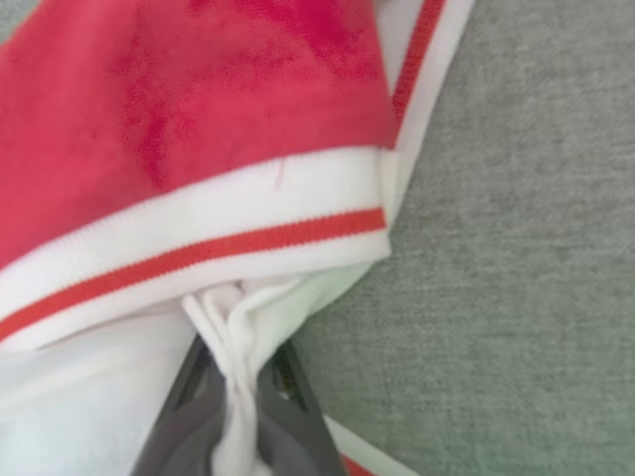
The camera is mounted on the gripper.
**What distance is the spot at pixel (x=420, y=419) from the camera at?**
Roughly 0.087 meters from the viewpoint.

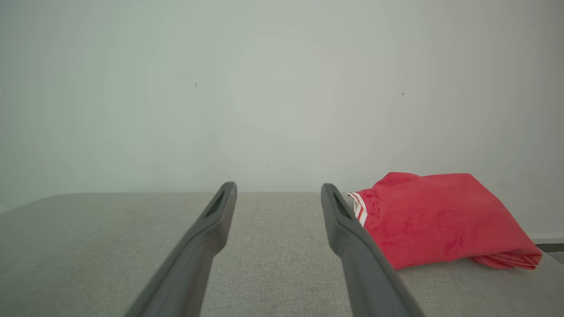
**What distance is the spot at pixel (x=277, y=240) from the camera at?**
Roughly 0.314 meters from the viewpoint.

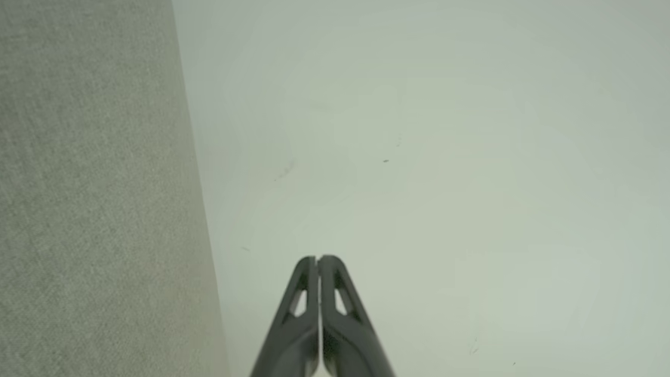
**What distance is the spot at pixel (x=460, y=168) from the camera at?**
Roughly 0.540 meters from the viewpoint.

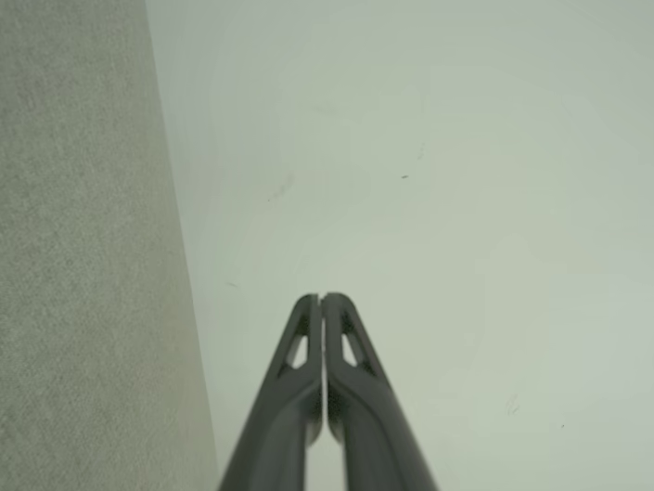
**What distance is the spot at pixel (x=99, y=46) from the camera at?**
Roughly 0.240 meters from the viewpoint.

